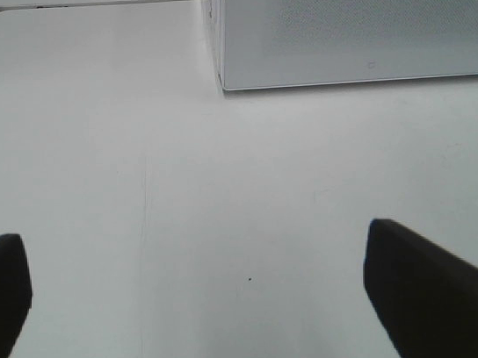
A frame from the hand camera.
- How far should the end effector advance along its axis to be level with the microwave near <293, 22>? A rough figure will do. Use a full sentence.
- The microwave near <293, 22> lies ahead of the gripper tips, along the gripper axis, by 38 cm.
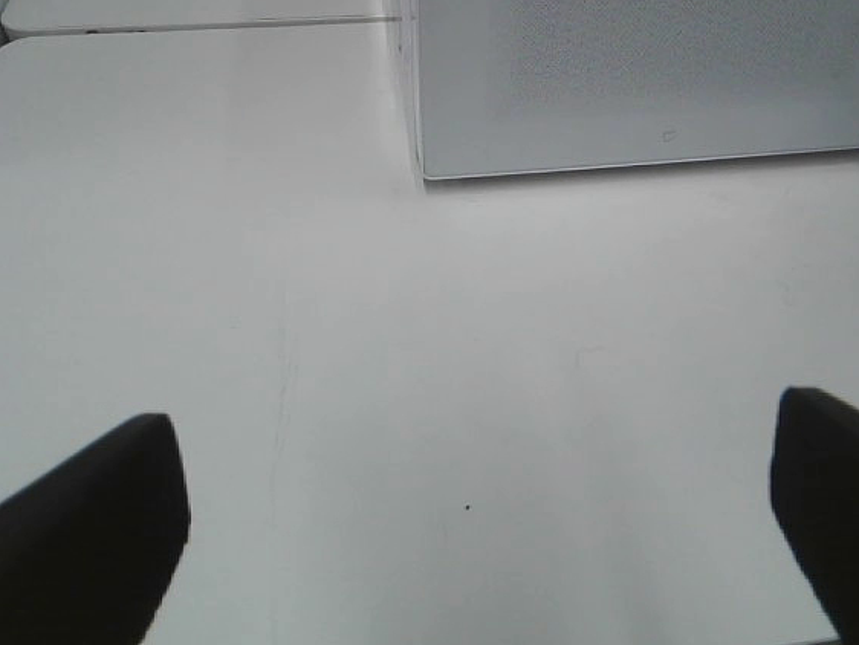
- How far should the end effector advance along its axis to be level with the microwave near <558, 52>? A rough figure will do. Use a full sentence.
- The microwave near <558, 52> lies ahead of the gripper tips, along the gripper axis, by 39 cm.
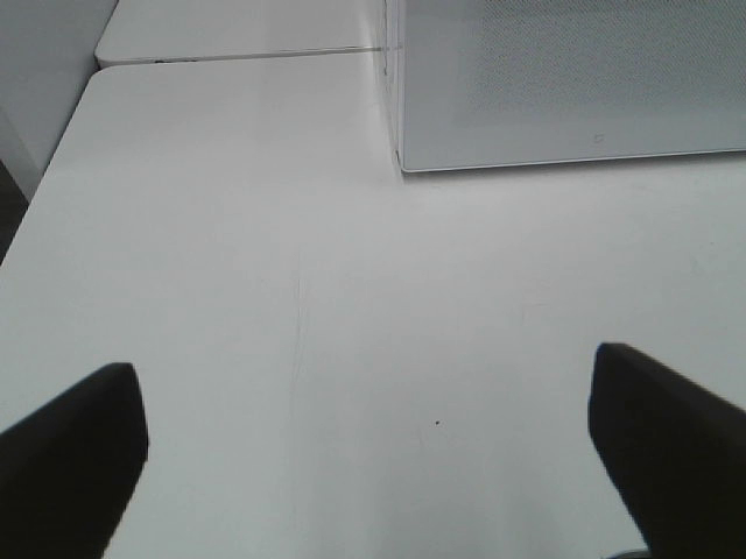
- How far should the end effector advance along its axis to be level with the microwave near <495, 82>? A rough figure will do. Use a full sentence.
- The microwave near <495, 82> lies ahead of the gripper tips, along the gripper axis, by 38 cm.
